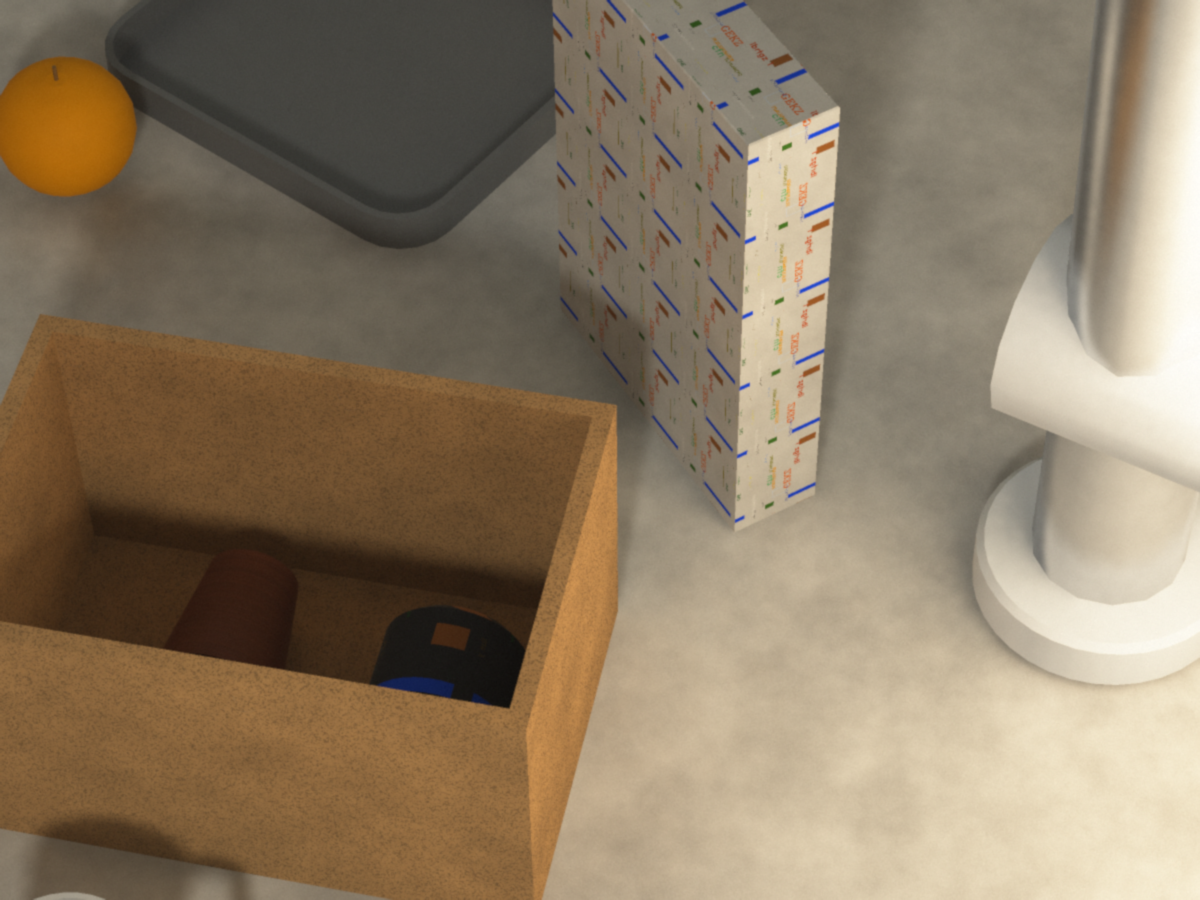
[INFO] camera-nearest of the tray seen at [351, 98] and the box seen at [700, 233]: The box
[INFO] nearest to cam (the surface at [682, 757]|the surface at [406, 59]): The surface at [682, 757]
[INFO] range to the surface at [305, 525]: 6 ft
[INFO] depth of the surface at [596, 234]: 6 ft
